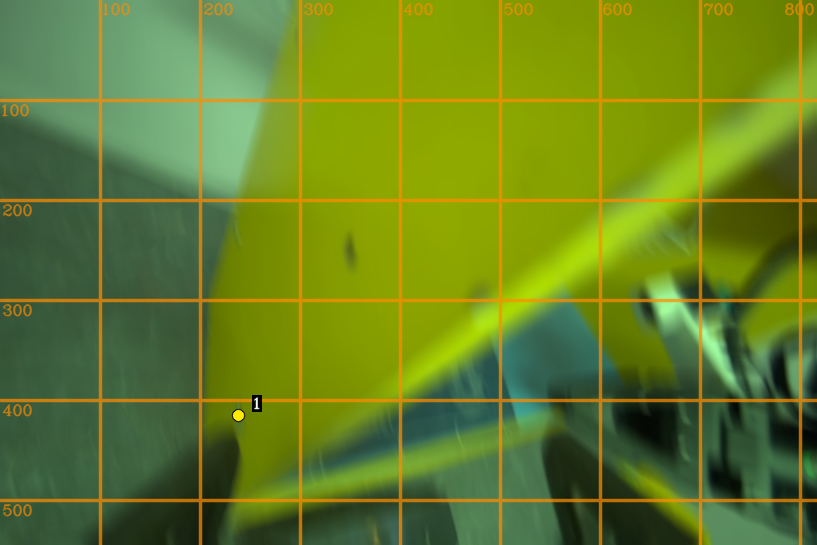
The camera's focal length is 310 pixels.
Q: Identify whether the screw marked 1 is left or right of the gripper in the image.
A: Left for the screw marked 1.
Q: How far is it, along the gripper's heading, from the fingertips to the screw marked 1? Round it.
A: I'd say 6 cm.
